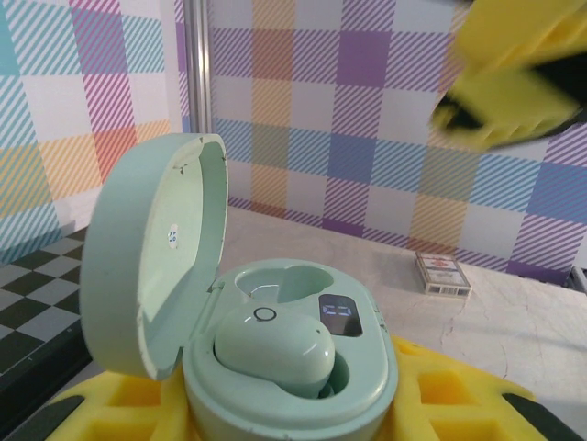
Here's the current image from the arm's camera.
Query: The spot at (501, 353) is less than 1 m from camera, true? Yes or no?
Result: Yes
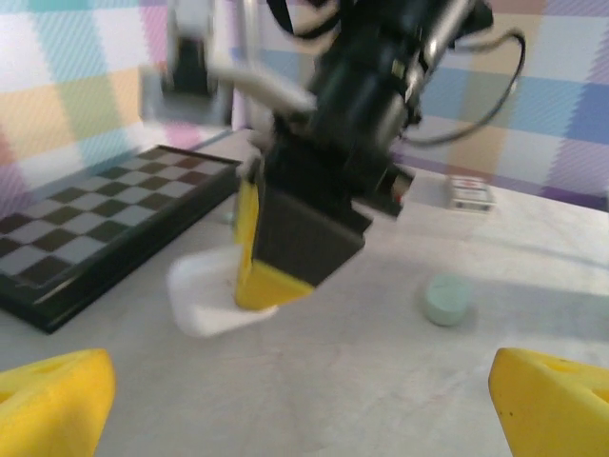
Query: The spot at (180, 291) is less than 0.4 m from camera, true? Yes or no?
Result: Yes
